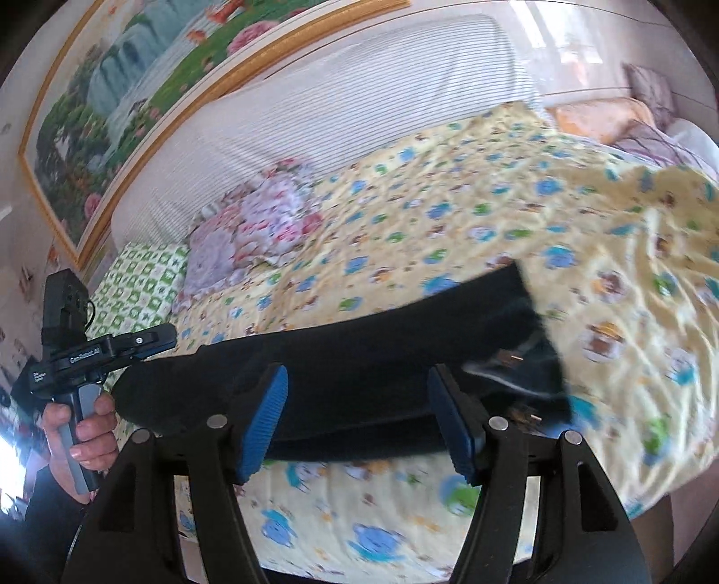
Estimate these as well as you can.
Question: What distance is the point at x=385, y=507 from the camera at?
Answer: 12.5 centimetres

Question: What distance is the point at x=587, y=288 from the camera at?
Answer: 15.2 centimetres

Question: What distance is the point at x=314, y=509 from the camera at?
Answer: 14.1 centimetres

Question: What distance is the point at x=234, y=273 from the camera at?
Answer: 55.9 centimetres

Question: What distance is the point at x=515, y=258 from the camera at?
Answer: 21.9 centimetres

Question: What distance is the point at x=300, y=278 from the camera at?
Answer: 41.4 centimetres

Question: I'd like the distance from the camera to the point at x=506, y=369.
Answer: 12.2 centimetres

